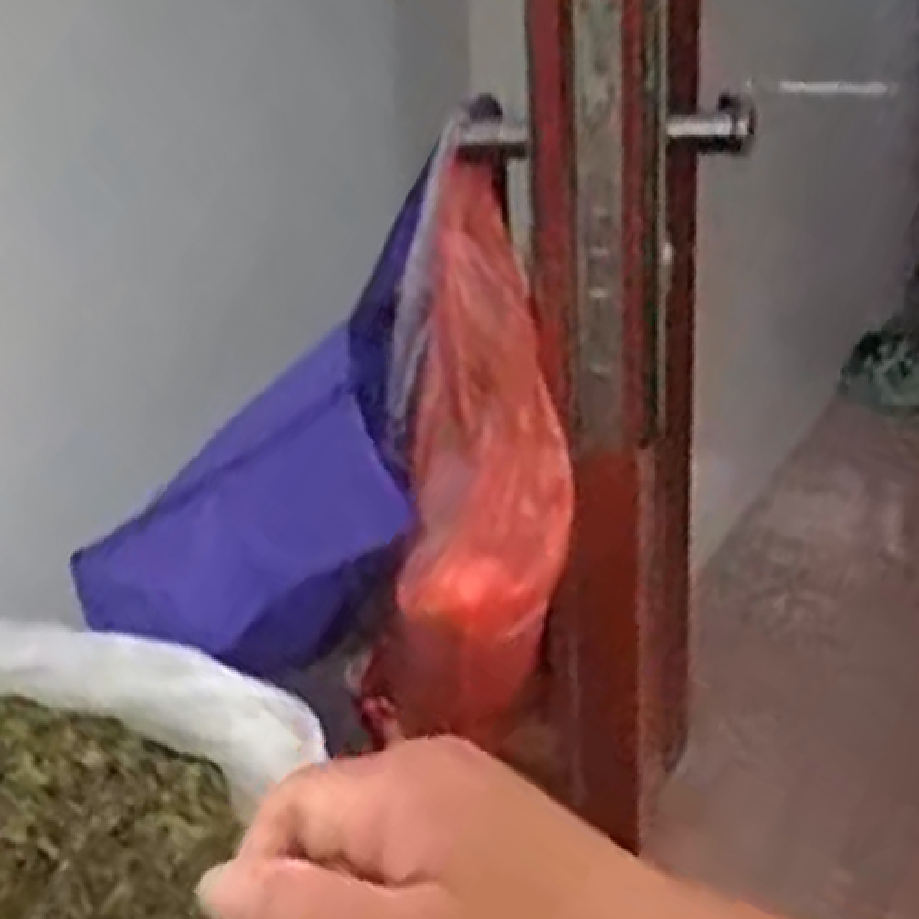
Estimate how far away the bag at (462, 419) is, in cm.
73.6
